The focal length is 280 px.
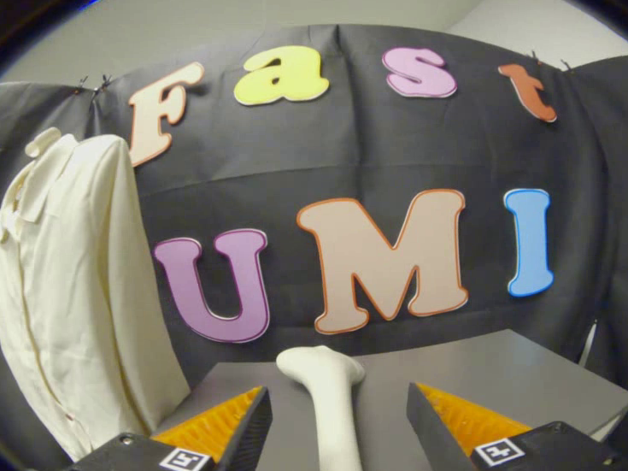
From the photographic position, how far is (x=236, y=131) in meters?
0.562

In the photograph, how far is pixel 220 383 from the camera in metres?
0.344

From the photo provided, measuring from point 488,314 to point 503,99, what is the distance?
641 millimetres

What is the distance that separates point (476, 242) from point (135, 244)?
58.7cm

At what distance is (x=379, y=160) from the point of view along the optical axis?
528mm

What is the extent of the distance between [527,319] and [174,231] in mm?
865

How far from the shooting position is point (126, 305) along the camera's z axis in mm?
227

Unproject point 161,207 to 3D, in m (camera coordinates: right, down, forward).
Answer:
(-0.358, -0.087, 0.572)

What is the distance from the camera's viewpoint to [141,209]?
0.577 meters

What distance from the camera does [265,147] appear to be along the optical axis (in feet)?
1.813

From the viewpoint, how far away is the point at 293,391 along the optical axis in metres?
0.318

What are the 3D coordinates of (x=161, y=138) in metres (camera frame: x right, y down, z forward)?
(-0.393, -0.297, 0.580)

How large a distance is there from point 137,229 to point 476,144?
2.133 feet

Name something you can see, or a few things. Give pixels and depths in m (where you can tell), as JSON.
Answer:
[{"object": "cream shirt", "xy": [70, 297]}, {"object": "white garment steamer", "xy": [331, 417]}, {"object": "grey table", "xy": [523, 374], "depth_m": 0.240}]

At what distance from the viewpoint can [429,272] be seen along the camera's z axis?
0.508m
